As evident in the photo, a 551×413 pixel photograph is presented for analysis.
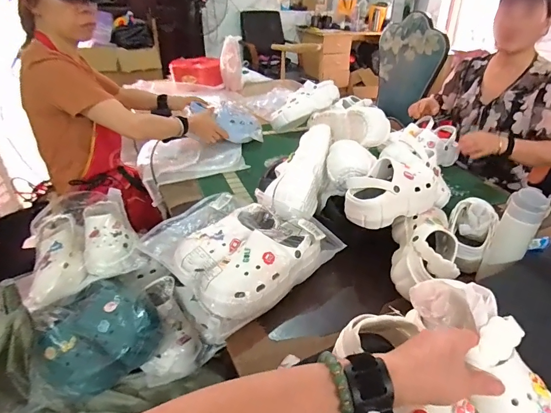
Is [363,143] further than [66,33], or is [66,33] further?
[66,33]

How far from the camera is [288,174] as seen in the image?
812 millimetres

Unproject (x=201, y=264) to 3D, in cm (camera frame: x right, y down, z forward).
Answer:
(-13.6, 10.8, 70.0)

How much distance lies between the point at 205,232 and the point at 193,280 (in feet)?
0.329

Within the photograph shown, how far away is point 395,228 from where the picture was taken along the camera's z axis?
79.2 cm

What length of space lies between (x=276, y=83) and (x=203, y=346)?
164.9cm

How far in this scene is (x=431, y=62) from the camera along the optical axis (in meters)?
1.816

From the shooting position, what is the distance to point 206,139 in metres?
1.256

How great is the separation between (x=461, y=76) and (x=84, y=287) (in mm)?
1417

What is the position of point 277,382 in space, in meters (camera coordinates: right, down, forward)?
(0.002, 0.140, 0.291)

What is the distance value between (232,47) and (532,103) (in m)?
1.337

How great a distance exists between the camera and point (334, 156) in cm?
83.3

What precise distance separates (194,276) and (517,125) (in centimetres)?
116.0

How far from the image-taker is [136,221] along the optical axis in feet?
4.354

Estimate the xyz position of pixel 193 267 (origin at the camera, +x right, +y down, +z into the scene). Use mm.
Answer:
(-153, 114, 706)

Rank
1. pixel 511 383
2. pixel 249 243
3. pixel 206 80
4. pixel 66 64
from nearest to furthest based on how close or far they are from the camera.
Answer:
pixel 511 383, pixel 249 243, pixel 66 64, pixel 206 80

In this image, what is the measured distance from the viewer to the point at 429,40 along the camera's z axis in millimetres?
1801

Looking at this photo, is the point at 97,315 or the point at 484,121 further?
the point at 484,121

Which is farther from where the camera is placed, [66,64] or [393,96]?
[393,96]

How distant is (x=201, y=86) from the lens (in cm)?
181.7

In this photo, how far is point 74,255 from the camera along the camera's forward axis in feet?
3.120

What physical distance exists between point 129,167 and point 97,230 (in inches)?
14.23

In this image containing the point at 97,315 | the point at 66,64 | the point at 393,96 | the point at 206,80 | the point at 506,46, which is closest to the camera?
the point at 97,315
